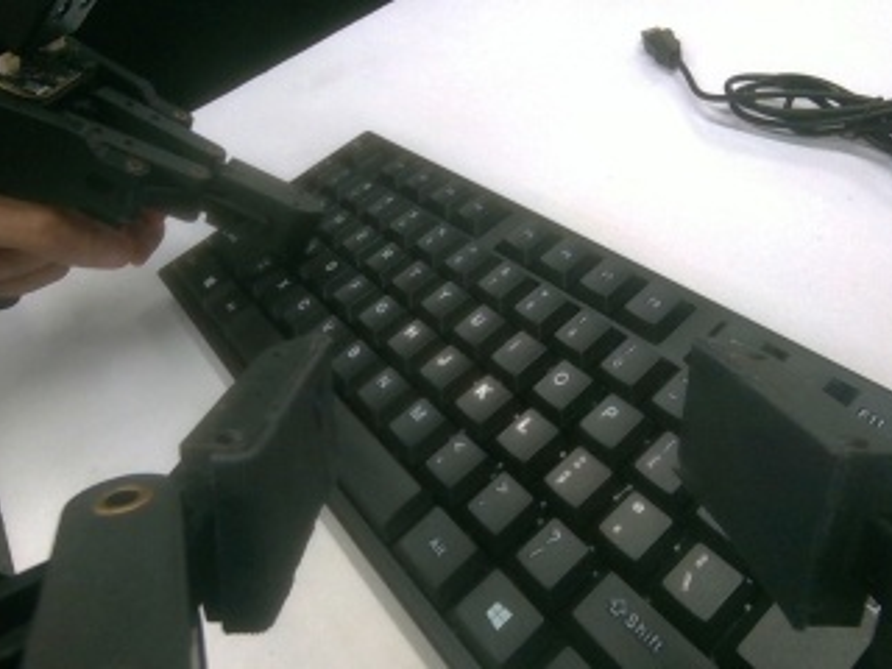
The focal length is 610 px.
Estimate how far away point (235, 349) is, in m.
0.231
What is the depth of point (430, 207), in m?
0.258
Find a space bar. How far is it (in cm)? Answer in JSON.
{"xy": [386, 494], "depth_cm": 17.1}
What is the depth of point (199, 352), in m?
0.260
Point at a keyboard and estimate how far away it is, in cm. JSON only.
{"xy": [556, 561], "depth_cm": 14.6}
